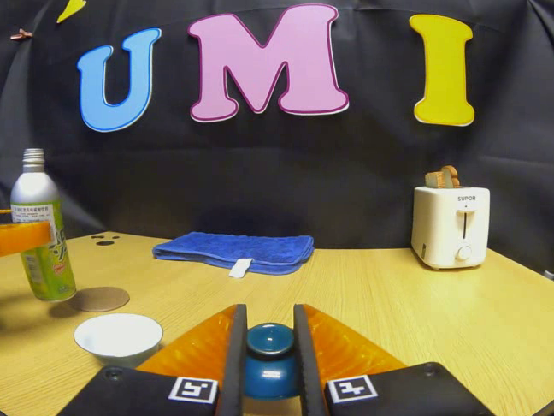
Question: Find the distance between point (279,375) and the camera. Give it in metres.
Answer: Its depth is about 0.096 m.

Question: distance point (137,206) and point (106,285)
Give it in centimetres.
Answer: approx 38.5 cm

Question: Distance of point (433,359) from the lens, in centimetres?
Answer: Somewhere near 19.0 cm.

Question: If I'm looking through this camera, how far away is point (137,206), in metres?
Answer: About 0.736 m from the camera.

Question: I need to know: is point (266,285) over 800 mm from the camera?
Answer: Nope.

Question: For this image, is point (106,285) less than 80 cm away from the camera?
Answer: Yep.

